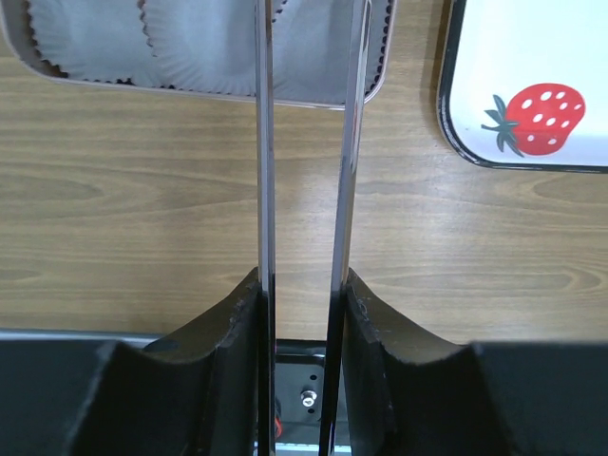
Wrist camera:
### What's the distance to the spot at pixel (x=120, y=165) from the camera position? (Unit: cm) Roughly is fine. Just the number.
25

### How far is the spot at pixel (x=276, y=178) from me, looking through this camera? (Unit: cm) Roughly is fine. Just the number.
26

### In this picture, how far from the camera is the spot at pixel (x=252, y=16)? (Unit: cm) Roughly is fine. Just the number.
20

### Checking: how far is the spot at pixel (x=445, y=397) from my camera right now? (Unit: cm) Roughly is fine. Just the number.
4

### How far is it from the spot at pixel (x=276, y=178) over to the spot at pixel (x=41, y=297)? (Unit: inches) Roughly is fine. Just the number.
9

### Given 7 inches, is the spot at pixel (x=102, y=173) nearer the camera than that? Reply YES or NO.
NO

